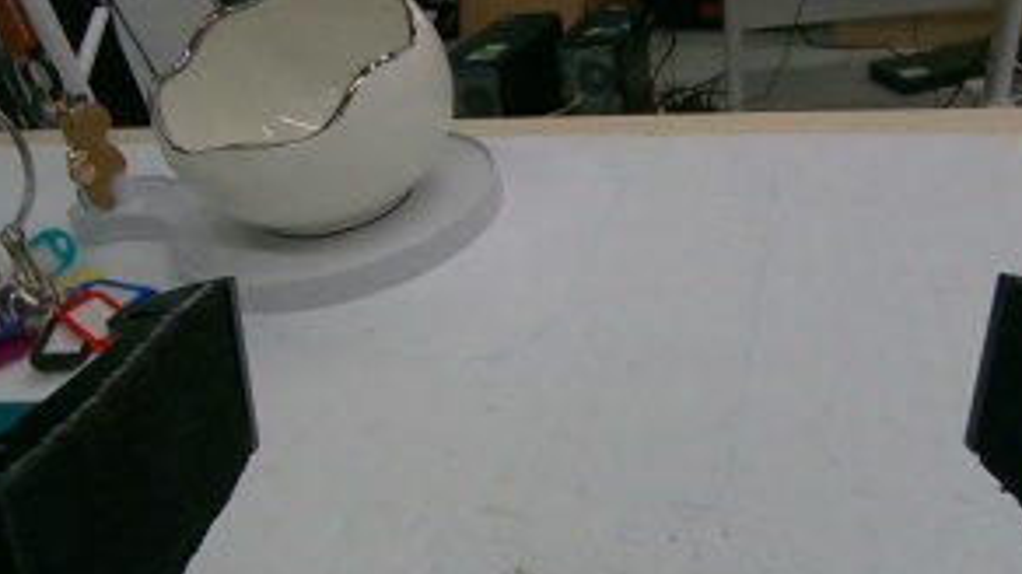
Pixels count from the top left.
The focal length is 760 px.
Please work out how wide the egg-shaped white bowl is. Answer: Roughly 12.5 cm.
